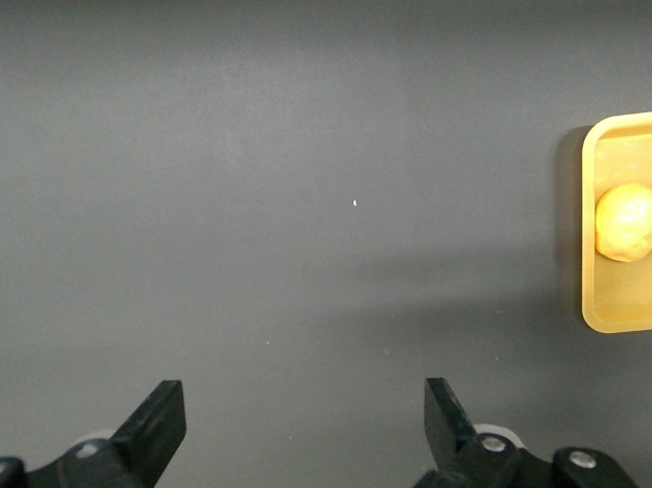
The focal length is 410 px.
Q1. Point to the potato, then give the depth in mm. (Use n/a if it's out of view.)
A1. (627, 222), 461 mm

